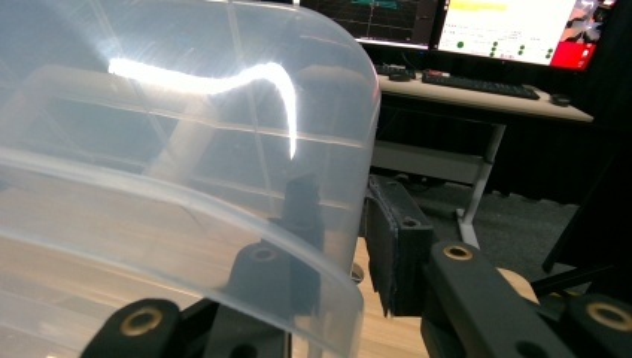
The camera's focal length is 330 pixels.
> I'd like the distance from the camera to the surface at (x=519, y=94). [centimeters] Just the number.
124
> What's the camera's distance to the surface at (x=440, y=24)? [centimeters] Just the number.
139
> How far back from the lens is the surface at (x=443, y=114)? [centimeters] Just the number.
111
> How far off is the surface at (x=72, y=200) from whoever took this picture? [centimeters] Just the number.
6
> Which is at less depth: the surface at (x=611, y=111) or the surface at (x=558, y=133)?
surface at (x=558, y=133)
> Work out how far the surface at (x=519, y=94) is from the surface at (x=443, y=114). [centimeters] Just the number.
38
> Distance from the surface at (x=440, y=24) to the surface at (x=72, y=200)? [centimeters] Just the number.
160
